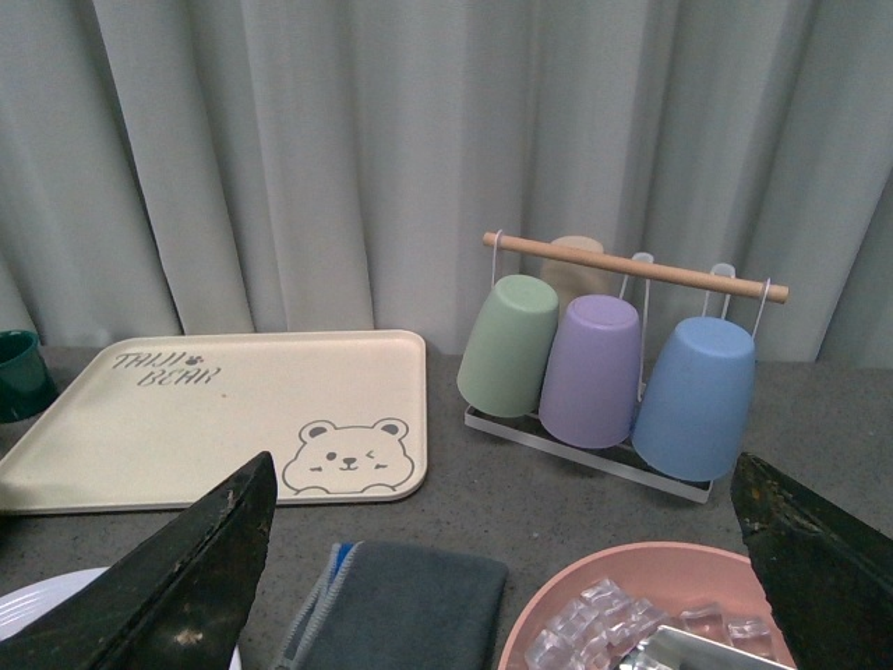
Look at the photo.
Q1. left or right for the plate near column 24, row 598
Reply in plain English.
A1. Pretty sure it's left.

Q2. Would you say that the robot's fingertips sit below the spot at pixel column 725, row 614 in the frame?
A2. No.

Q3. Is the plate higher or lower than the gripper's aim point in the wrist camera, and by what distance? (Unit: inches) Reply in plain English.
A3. A correction of 9.8in down.

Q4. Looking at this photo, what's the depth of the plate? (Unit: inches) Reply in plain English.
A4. Looks like 13.9in.

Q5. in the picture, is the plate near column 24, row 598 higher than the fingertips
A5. No.

